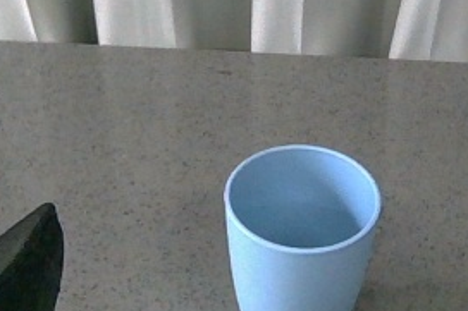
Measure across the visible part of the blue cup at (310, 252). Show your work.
Actual span ≈ 6.9 cm
Opposite edges: (231, 259), (370, 247)
Apparent span = √((370 − 231)² + (259 − 247)²) = 140 px
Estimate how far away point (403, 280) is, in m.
0.43
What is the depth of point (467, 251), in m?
0.46
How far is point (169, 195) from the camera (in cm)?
49.4
